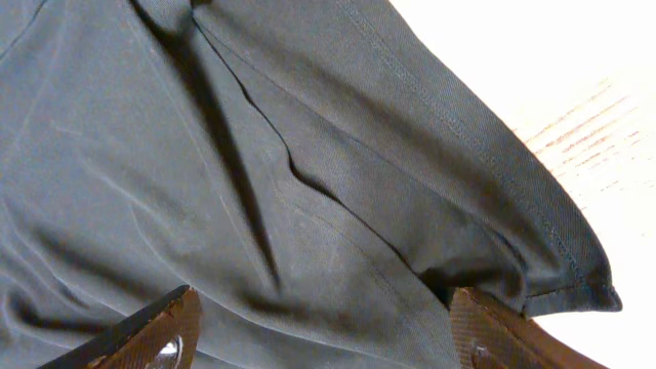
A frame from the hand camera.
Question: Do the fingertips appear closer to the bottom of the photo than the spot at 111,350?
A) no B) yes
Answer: A

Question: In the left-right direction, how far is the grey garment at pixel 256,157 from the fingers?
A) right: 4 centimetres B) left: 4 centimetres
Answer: B

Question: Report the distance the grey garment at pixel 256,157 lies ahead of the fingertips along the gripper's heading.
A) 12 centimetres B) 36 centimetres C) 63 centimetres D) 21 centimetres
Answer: A

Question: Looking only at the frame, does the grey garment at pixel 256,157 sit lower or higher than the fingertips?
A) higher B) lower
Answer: A

